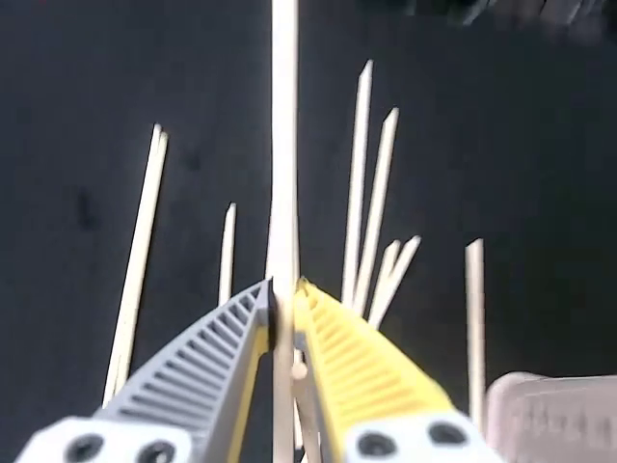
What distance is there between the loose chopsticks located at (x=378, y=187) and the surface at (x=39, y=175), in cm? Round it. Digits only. 26
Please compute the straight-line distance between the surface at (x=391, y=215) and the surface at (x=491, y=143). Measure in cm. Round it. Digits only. 10
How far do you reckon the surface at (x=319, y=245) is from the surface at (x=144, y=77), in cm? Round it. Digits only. 20
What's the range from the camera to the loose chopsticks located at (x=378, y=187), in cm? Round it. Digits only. 32
